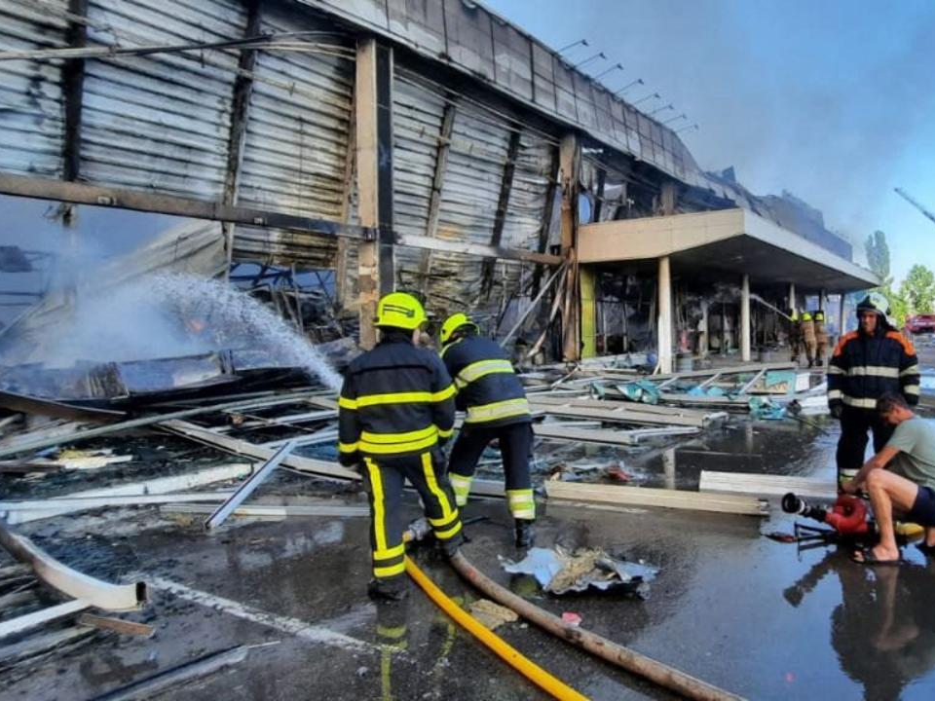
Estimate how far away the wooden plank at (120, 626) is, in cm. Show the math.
Edge pixels: (78, 616), (153, 633)
Real span ≈ 34.3 cm
Span in the image = sqrt((153 - 78)^2 + (633 - 616)^2) = 77 px
Focal length ≈ 610 px
Depth = focal length * real span / span in the image = 610 * 34.3 / 77 = 271.7 cm
